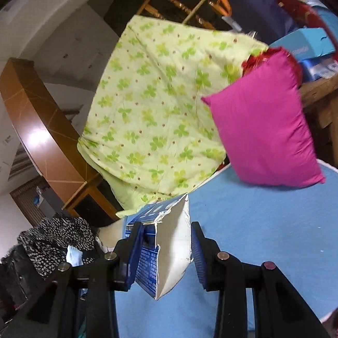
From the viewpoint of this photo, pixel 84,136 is 48.9 inches away.
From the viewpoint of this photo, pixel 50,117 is 43.3 inches away.
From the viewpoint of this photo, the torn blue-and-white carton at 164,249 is 4.1 inches away.
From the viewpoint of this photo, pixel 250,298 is 8.6 inches away.
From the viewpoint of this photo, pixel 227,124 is 19.6 inches away.
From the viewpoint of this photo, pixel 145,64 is 40.4 inches away.
